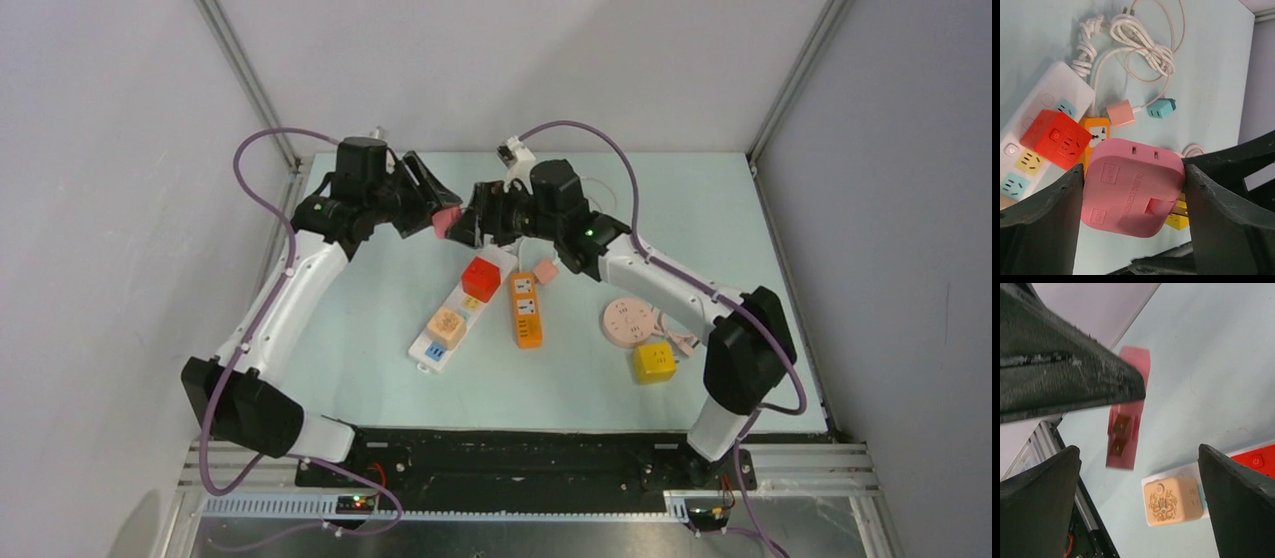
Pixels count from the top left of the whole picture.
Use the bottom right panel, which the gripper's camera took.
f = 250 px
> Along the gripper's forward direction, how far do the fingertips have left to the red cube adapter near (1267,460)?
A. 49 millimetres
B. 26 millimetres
A
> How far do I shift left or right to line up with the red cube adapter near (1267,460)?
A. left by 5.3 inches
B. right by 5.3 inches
B
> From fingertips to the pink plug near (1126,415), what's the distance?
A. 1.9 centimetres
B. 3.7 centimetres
B
